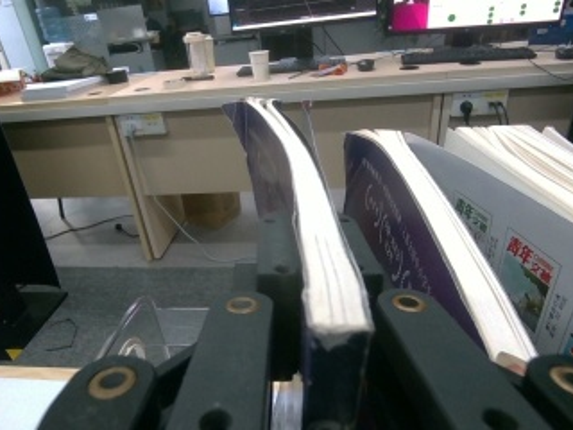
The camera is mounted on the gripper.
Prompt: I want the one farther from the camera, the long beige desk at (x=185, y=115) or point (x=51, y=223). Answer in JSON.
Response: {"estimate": "point (x=51, y=223)"}

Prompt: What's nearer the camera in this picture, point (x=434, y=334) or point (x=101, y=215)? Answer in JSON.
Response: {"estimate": "point (x=434, y=334)"}

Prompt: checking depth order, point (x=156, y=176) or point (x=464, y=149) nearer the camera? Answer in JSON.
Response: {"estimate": "point (x=464, y=149)"}

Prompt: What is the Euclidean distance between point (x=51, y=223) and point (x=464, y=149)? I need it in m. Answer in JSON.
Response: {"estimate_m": 2.48}

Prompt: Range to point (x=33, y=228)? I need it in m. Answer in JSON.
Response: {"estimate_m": 1.24}

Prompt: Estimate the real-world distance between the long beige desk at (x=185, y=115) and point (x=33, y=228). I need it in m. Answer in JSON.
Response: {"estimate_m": 0.65}

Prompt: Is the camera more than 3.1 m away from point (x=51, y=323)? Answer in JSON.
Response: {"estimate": false}

